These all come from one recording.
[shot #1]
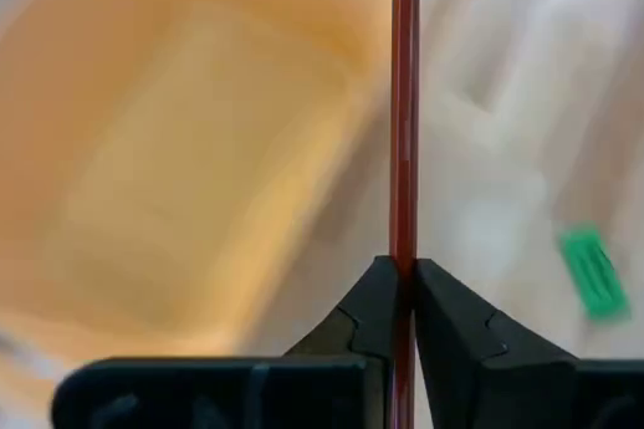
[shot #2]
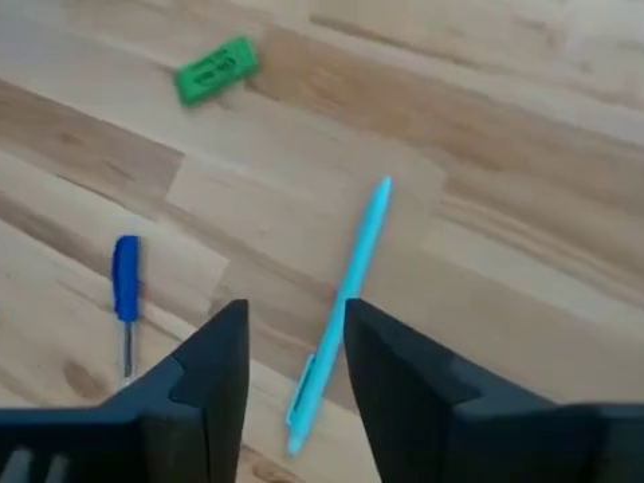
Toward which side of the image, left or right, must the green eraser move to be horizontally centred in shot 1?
left

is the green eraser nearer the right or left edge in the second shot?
left

